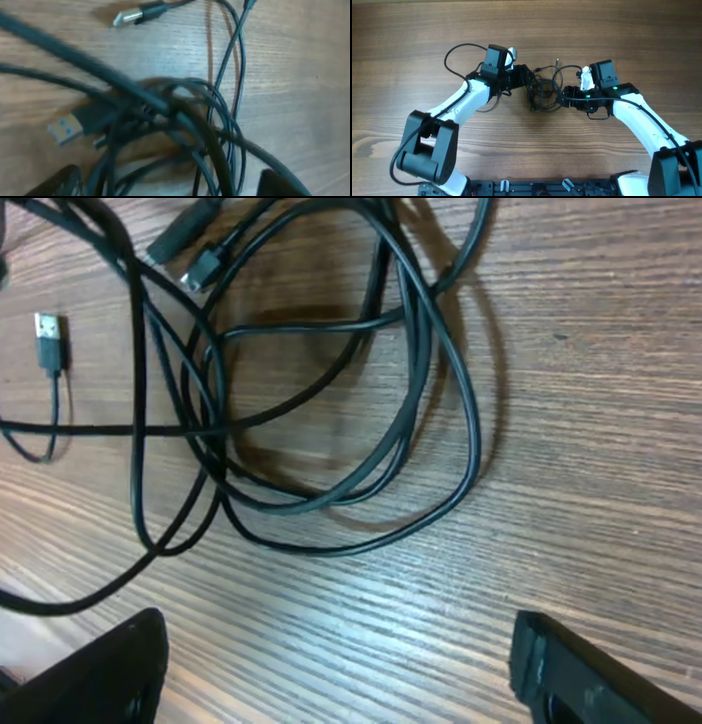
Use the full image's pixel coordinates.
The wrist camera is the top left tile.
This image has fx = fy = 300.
In this image, the depth of the USB plug at pixel (65, 128) is roughly 15.4 cm.
A gripper closing on the USB plug at pixel (65, 128) needs an opening of about 1.6 cm.
The estimated length of the USB plug at pixel (65, 128) is 3.3 cm.
